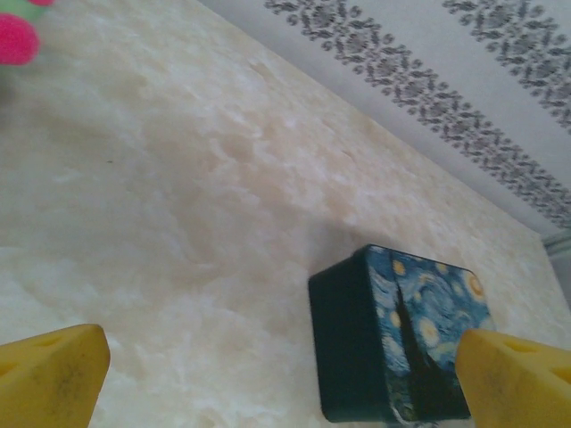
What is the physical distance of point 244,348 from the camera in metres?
0.264

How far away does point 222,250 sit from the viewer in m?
0.292

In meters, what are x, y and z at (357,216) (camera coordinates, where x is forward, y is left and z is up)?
(0.421, -0.093, 0.001)

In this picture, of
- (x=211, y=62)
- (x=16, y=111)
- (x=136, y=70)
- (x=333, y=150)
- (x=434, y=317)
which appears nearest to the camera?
(x=16, y=111)

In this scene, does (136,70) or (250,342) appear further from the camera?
(136,70)

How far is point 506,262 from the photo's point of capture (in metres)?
0.617

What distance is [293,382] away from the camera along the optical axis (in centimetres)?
27.5

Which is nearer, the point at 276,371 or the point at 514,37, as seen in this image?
the point at 276,371

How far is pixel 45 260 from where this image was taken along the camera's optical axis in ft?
0.705

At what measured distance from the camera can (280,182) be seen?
14.54 inches

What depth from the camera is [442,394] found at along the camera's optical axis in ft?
0.839

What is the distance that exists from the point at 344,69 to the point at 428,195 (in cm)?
23.5

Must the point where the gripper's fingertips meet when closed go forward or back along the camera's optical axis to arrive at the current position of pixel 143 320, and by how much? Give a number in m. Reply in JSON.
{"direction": "forward", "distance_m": 0.138}

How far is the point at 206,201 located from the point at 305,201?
0.118 metres

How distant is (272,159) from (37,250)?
0.763ft

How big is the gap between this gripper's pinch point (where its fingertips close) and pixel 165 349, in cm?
16.7

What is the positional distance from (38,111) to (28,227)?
94 millimetres

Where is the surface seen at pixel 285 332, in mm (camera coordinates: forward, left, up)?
(292, -5, -96)

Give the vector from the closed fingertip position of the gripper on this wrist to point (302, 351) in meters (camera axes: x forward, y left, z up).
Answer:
(0.199, -0.019, -0.079)

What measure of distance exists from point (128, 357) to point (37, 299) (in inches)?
2.51

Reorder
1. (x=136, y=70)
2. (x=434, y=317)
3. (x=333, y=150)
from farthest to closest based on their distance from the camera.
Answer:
(x=333, y=150)
(x=136, y=70)
(x=434, y=317)

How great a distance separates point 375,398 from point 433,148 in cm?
49.7

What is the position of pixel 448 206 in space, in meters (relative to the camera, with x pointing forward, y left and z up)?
(0.582, -0.281, 0.018)

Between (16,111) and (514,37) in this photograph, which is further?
(514,37)

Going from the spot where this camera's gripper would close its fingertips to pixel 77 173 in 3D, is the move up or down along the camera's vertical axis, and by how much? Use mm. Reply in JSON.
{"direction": "up", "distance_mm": 65}

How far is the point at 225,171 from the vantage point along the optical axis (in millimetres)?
333

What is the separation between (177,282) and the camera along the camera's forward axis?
0.258 meters
